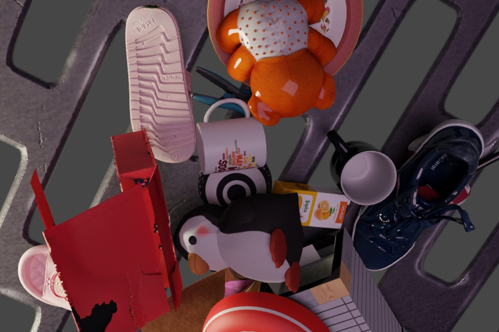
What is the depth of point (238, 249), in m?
0.710
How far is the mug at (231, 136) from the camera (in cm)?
77.5
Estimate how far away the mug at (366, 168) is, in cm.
82.0
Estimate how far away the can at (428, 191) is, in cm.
84.7
